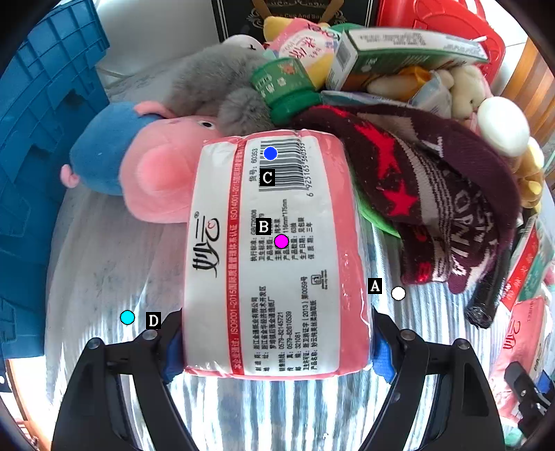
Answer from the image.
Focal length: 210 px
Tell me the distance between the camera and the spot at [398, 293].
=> 7.4 inches.
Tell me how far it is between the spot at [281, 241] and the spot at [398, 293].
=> 6.9 inches.
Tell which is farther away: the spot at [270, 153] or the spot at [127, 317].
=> The spot at [127, 317].
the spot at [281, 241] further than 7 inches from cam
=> No.
